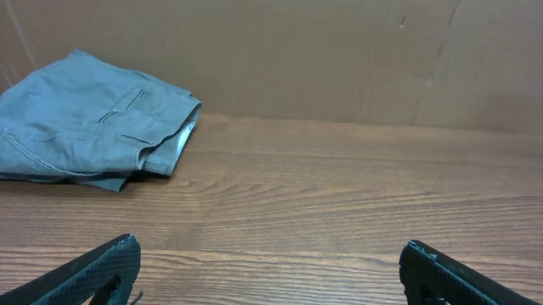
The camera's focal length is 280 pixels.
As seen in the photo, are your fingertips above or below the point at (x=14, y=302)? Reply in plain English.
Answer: In the photo, the fingertips are above the point at (x=14, y=302).
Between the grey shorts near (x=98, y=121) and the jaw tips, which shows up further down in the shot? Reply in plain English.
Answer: The jaw tips are further down in the shot.
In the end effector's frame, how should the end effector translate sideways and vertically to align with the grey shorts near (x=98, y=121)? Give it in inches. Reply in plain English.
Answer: To center the grey shorts near (x=98, y=121) on the tool axis, the gripper moves 10.0 inches to the left and 2.4 inches down.
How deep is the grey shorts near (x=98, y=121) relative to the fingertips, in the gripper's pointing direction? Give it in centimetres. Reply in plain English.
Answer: Moving straight along its axis, the tool tip reaches the level of the grey shorts near (x=98, y=121) after 30.6 centimetres.
